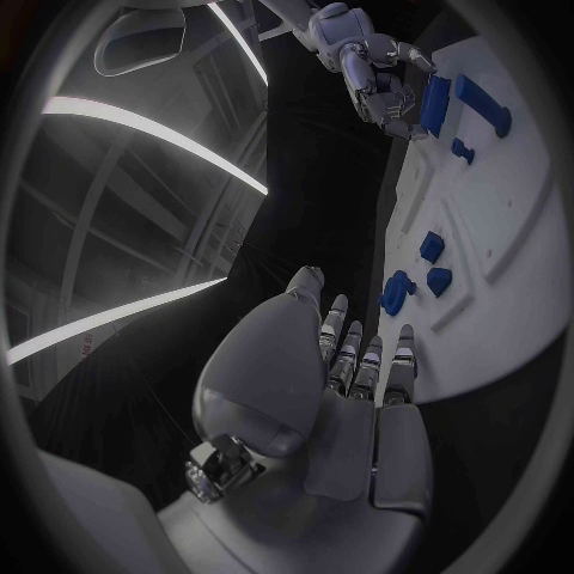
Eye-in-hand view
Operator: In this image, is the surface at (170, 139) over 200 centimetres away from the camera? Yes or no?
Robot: No.
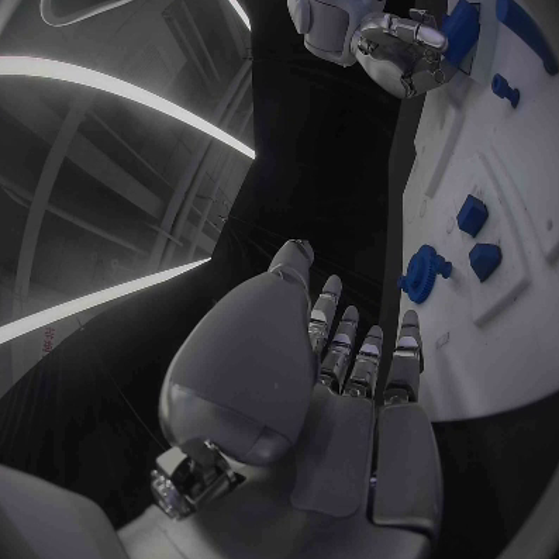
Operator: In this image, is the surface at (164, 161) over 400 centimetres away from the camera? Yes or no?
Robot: No.
